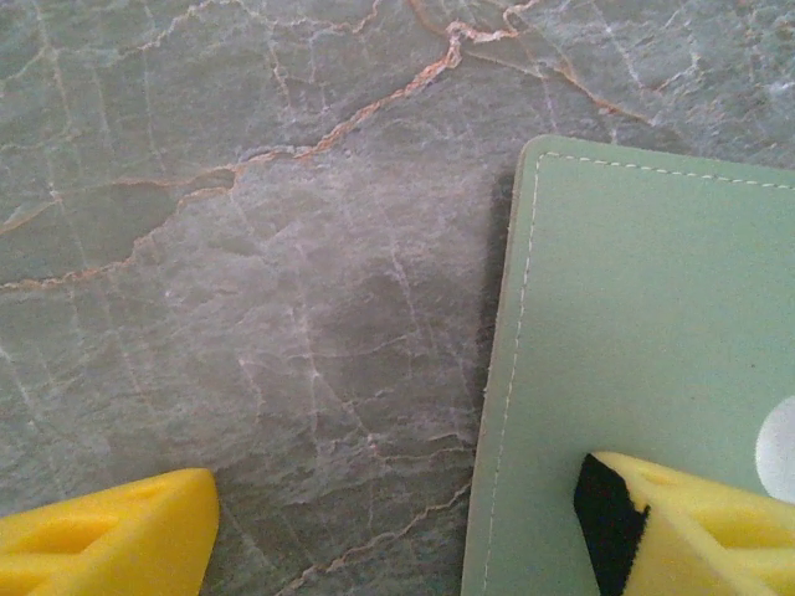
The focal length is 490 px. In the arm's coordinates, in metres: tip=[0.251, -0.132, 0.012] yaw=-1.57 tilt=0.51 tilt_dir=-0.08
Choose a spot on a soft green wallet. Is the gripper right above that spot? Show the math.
Soft green wallet: at (644, 342)
Spot straight below the gripper: (396, 473)
Offset right in the image ≈ 0.048 m
Offset up in the image ≈ 0.026 m
Image right, in the arm's axes = (cos(yaw), sin(yaw)) = (cos(-1.57), sin(-1.57)) = (0.001, -1.000)
Image up, in the arm's axes = (-sin(yaw), cos(yaw)) = (1.000, 0.001)
Move = offset right * image right + offset up * image up = 0.048 * (0.001, -1.000) + 0.026 * (1.000, 0.001) = (0.026, -0.048) m
Goal = tip + move = (0.251, -0.132) + (0.026, -0.048) = (0.277, -0.180) m
Distance to move = sqrt(0.026^2 + (-0.048)^2) = 0.055 m
Lined up (within 0.02 m)? 0.055 >= 0.02, so no
